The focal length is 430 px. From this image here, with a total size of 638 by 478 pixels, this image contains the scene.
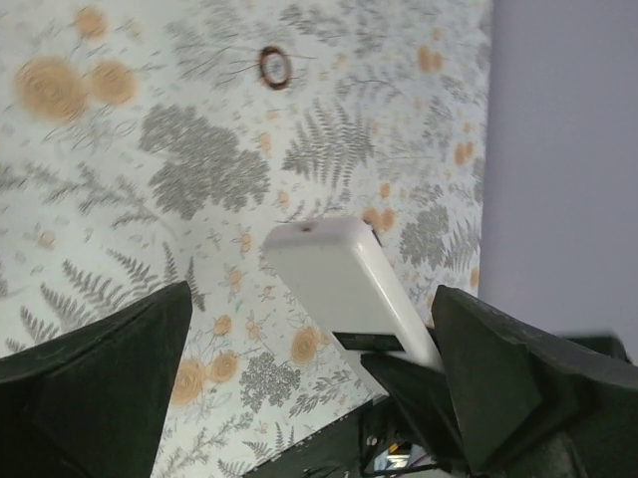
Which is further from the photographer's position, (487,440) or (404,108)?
(404,108)

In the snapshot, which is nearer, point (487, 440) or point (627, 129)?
point (487, 440)

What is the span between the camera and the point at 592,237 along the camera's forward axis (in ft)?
2.370

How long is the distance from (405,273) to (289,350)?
0.238 metres

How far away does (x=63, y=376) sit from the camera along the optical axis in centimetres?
7.8

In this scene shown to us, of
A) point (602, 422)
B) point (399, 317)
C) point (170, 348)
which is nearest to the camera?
point (602, 422)

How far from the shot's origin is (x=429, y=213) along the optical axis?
0.655 metres

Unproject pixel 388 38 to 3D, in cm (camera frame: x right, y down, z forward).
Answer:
(8.8, -25.4, 54.3)

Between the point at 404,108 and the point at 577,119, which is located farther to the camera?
the point at 577,119

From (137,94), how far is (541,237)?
0.719m

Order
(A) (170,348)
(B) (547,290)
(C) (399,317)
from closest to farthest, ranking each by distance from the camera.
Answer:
(A) (170,348) → (C) (399,317) → (B) (547,290)

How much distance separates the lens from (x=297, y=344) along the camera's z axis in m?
0.457

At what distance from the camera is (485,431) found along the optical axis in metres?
0.107

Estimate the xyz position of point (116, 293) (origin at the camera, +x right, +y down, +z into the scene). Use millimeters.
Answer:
(-147, 39, 309)

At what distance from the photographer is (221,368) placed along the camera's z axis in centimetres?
38.5

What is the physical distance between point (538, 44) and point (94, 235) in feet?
2.618

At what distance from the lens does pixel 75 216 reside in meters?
0.286

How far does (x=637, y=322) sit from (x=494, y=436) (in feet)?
2.489

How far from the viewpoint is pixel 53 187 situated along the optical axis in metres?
0.274

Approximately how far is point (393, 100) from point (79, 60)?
15.13 inches

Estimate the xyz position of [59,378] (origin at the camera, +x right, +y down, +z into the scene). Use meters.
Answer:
(-0.047, 0.025, 0.077)

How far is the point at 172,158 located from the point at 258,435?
28.0 cm

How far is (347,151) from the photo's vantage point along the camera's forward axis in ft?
1.632
